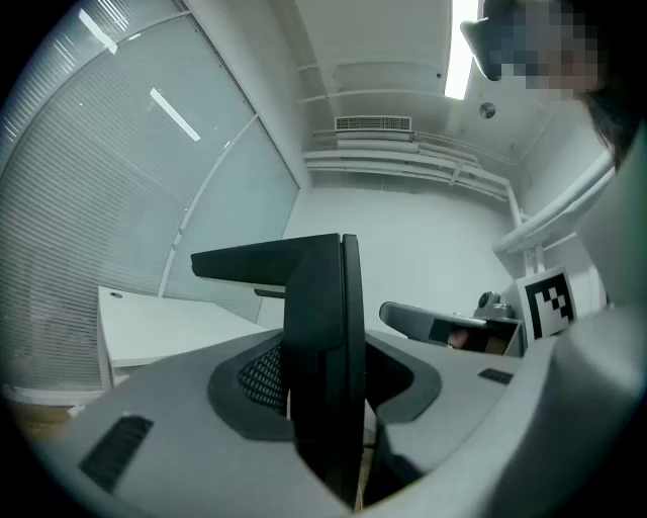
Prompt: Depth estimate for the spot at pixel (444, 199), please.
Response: 167 cm

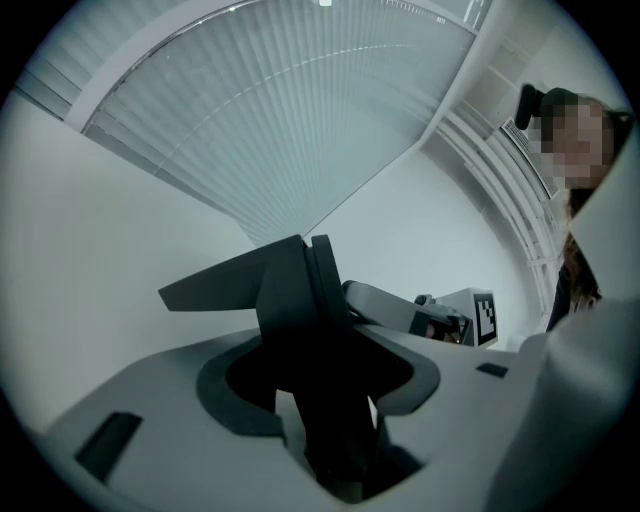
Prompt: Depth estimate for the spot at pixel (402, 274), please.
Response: 114 cm

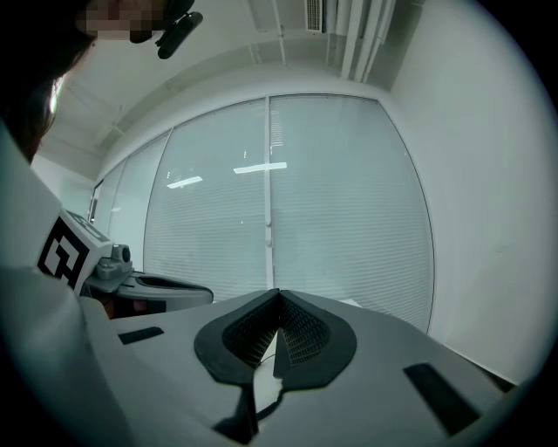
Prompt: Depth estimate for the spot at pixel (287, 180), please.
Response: 74 cm

